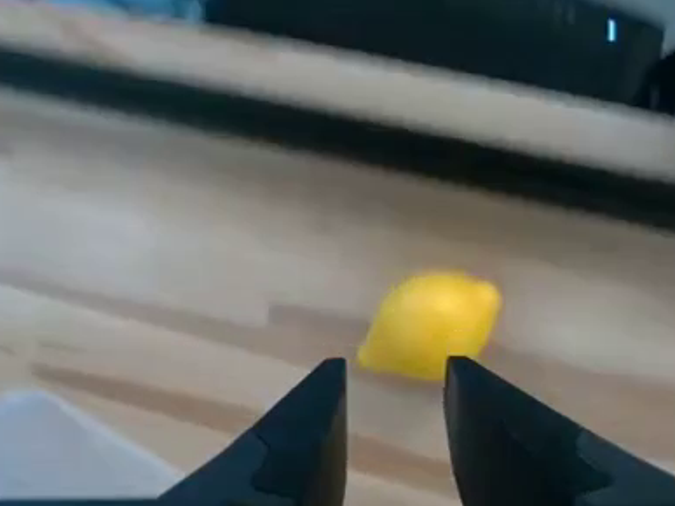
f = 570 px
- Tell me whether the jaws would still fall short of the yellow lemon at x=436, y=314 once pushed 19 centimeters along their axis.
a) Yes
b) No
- b
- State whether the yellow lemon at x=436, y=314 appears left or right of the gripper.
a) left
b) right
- b
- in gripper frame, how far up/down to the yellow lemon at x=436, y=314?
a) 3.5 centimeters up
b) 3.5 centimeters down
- b
